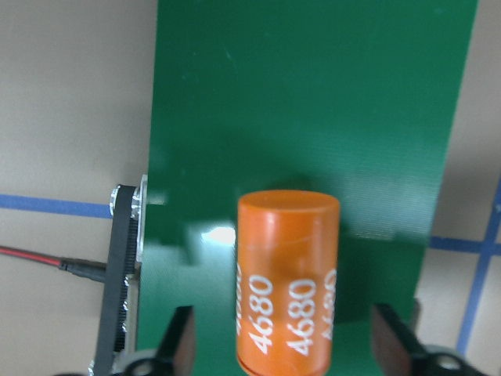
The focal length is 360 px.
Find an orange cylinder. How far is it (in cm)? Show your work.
Pixel: (287, 227)
Opposite edges: (236, 282), (334, 284)
Size in pixels = √((334 − 236)² + (284 − 282)²) = 98 px
True size ≈ 4.3 cm
Depth = focal length × true size / size in pixels = 360 × 4.3 / 98 = 15.8 cm
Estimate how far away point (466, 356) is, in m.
0.292
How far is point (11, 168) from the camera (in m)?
0.249
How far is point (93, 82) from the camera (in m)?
0.240
